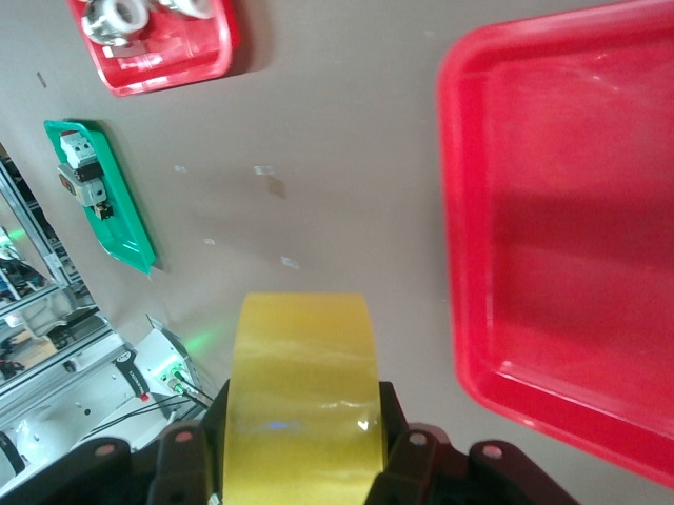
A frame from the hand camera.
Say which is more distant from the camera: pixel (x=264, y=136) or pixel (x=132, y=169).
pixel (x=132, y=169)
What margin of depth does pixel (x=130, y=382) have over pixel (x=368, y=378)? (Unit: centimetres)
92.5
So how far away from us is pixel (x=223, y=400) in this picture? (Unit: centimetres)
13.8
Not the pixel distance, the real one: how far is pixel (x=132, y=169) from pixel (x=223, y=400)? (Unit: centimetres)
74.4
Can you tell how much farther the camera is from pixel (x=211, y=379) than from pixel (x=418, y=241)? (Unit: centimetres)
69.3
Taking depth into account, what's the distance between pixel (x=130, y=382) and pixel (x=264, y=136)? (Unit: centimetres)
89.0
